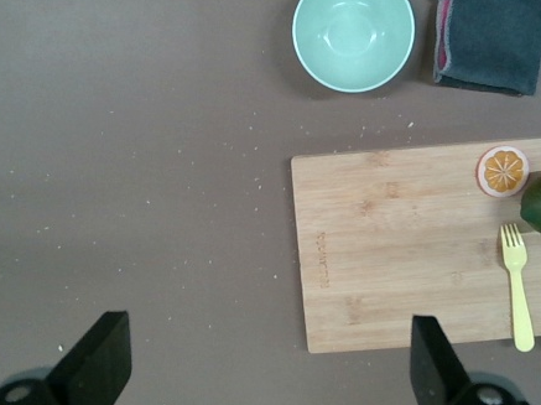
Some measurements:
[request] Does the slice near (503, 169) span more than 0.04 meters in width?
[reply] yes
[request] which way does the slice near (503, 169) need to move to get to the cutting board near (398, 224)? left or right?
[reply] left
